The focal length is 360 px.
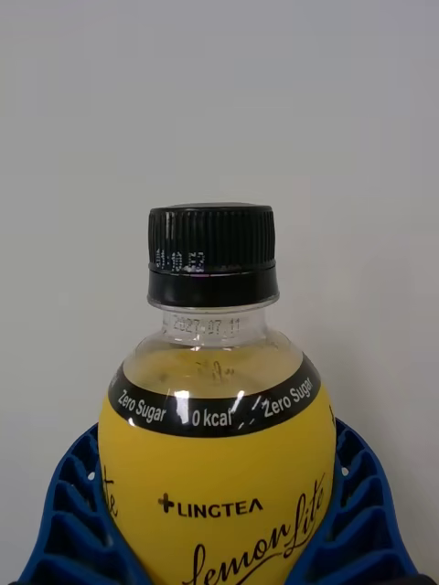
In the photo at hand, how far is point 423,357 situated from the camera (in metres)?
0.175

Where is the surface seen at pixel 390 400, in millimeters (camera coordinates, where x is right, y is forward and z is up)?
(87, 180, -54)

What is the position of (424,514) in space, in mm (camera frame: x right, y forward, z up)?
(105, 181, -112)

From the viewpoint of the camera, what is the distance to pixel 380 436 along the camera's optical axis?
18.3 centimetres

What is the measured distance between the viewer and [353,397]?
7.27 inches

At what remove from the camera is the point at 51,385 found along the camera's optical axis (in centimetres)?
22.5

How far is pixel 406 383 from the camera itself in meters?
0.178

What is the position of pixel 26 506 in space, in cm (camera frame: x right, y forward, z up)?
(-12.8, 23.7, -14.3)

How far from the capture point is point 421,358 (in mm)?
175

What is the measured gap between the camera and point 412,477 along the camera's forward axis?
180 mm

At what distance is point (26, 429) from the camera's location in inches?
9.12

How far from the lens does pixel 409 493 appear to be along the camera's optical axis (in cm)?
18.1
